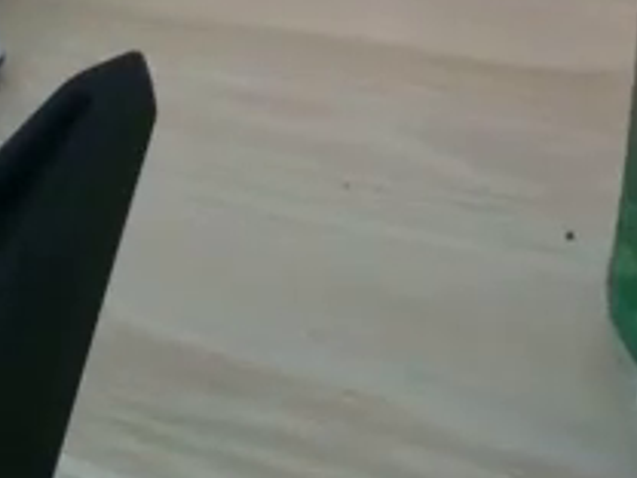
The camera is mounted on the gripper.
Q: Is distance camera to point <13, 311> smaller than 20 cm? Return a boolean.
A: true
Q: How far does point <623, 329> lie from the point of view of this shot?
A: It's about 21.5 cm away.
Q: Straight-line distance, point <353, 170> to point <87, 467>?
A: They're about 11.7 cm apart.
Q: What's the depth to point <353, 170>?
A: I'd say 31.9 cm.
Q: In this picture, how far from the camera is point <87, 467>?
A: 25.8 cm, roughly.
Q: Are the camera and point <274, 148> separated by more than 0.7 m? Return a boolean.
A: false
